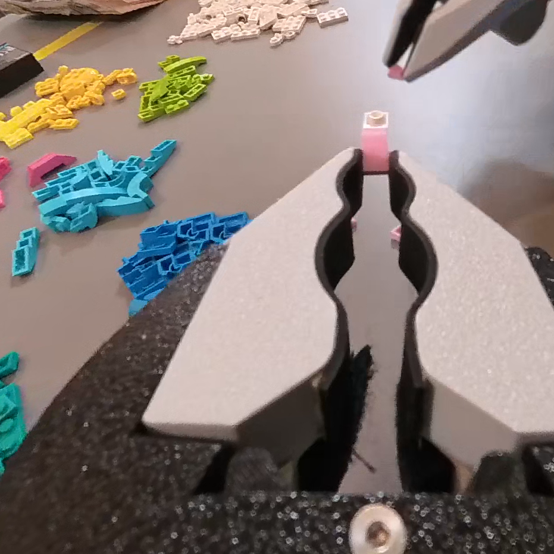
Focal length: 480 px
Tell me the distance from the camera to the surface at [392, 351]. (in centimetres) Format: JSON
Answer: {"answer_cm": 18.2}
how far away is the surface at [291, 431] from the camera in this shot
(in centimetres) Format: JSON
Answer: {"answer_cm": 7.5}
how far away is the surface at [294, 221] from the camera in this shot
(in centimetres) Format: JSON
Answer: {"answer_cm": 10.3}
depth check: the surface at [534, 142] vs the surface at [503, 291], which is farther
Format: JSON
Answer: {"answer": "surface at [534, 142]"}
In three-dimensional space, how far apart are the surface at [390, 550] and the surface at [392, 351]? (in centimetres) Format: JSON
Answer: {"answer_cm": 13.1}
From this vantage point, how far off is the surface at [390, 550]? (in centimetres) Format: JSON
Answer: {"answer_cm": 5.6}
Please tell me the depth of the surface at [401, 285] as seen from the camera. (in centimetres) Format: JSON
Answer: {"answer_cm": 19.7}
